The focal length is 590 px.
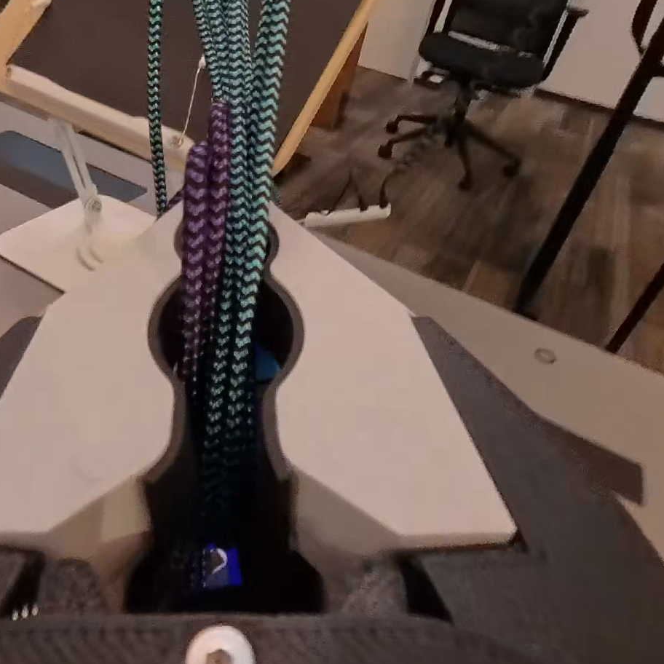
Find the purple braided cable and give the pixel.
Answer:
(206, 188)

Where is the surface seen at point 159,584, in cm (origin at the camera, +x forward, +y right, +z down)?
(10.4, -3.2, 4.3)

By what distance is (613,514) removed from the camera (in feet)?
0.250

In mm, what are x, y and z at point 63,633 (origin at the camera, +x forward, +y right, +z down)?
(51, -24, 26)

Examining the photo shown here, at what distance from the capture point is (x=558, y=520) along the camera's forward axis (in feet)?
0.243

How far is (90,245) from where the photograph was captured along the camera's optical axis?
1.864 ft

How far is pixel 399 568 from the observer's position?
0.221 feet

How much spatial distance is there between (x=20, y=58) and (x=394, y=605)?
22.57 inches

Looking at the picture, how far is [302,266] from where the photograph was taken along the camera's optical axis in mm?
107

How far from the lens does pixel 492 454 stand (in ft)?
0.262

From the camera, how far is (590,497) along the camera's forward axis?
77mm

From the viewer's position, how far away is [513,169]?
2941 millimetres
